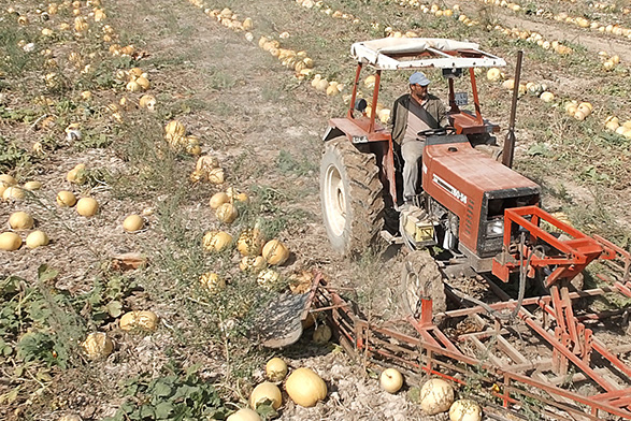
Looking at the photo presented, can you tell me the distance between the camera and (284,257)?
6570 mm

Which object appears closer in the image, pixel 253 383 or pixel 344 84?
pixel 253 383

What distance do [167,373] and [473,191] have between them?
263 cm

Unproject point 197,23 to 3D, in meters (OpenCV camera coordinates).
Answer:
(-3.05, -4.82, 17.45)

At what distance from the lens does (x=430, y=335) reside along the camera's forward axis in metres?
4.84

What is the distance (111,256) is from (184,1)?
15.0m

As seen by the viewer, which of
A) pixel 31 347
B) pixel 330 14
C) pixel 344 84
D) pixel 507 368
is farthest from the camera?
pixel 330 14

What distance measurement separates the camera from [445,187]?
544 centimetres

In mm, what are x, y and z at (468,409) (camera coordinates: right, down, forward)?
(1032, 1350, 4564)

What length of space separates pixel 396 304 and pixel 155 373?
2.06 meters

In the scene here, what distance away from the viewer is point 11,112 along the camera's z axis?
1075 cm

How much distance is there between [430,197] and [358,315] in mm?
1178

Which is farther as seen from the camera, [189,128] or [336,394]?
[189,128]

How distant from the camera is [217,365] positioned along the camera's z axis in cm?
520

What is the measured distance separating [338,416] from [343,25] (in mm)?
13484

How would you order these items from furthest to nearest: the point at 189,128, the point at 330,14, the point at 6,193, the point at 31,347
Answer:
the point at 330,14
the point at 189,128
the point at 6,193
the point at 31,347

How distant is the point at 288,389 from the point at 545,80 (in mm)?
10025

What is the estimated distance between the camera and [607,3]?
20.5m

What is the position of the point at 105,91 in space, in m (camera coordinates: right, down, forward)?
(-3.68, -2.08, 11.87)

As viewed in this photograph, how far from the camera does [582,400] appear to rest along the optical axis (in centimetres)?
402

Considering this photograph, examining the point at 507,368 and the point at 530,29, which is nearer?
the point at 507,368

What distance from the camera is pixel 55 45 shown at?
15160mm

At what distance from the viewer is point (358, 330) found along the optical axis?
5.09m
